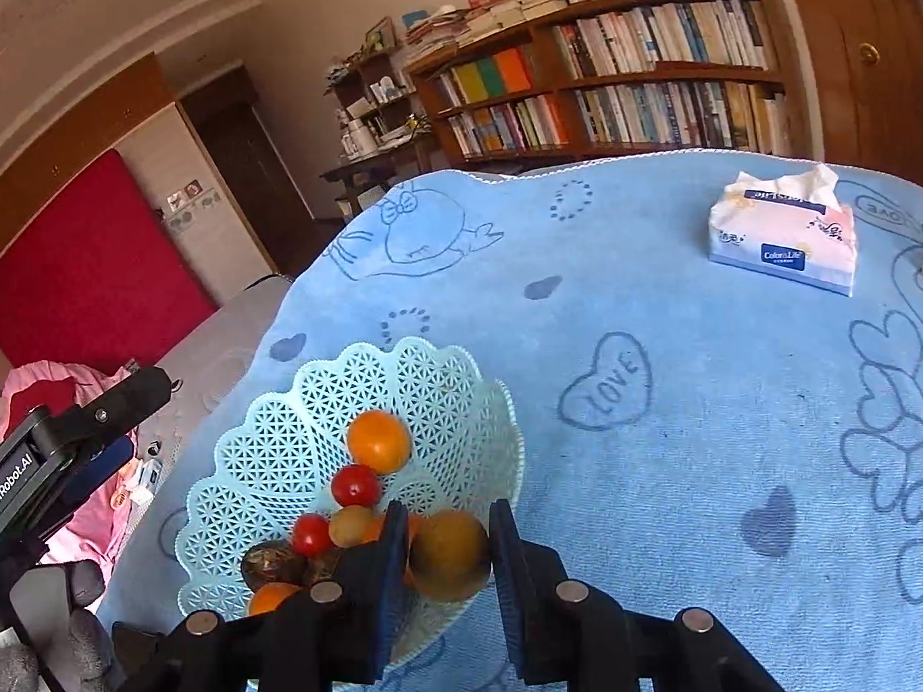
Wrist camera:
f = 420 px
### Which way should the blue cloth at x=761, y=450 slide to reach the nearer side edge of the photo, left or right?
right

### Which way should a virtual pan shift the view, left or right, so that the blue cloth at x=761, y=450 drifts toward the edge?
left

